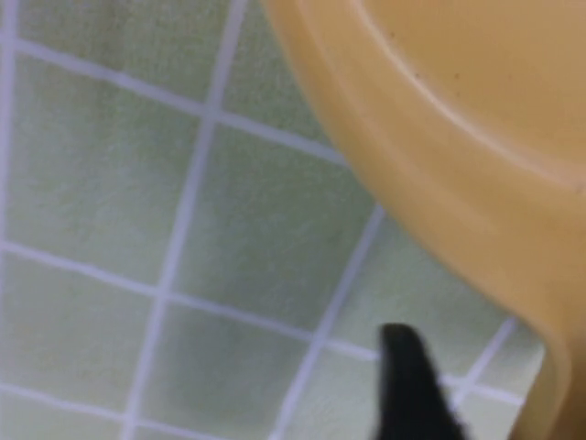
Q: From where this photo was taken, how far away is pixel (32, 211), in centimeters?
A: About 12.5 centimeters.
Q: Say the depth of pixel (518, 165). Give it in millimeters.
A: About 107 millimeters.
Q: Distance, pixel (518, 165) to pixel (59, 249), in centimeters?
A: About 10.1 centimeters.
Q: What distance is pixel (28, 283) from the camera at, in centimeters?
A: About 13.5 centimeters.
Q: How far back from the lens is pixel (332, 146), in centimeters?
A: About 11.3 centimeters.
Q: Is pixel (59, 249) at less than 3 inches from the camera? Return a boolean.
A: False
